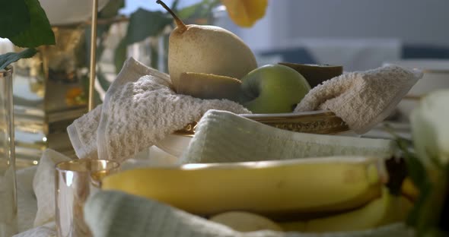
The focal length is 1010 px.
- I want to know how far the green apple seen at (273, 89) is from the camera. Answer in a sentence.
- The photo places the green apple seen at (273, 89) at a depth of 89.9 centimeters.
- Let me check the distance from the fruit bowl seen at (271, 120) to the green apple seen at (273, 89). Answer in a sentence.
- The actual distance between the fruit bowl seen at (271, 120) and the green apple seen at (273, 89) is close to 8.3 centimeters.
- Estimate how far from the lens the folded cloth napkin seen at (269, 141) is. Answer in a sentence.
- The camera sees the folded cloth napkin seen at (269, 141) at a depth of 75.8 centimeters.
